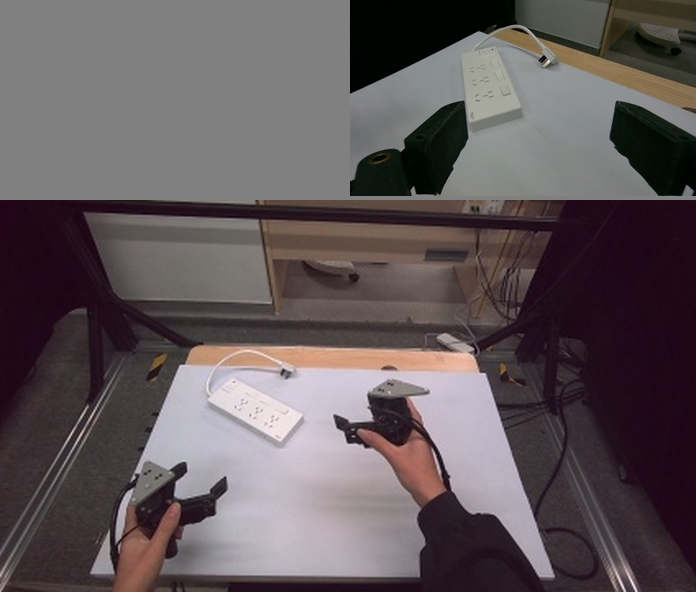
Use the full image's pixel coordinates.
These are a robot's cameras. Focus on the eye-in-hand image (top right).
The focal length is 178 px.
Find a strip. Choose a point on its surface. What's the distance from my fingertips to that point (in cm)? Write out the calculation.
Where the fingertips would meet: pixel (536, 108), depth ≈ 11.2 cm
Strip: pixel (489, 87), depth ≈ 32.0 cm
Ahead = object depth - fingertip depth = 32.0 - 11.2 = 20.8 cm
Right of the fingertips ≈ -6.8 cm
Down from the fingertips ≈ -2.6 cm
Straight-line distance = √(ahead² + right² + down²) = √(20.8² + (-6.8)² + (-2.6)²) = 22.0 cm
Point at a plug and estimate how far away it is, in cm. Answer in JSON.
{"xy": [547, 59], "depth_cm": 38.6}
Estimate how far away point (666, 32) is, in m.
1.391
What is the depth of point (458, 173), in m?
0.237
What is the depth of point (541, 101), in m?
0.317
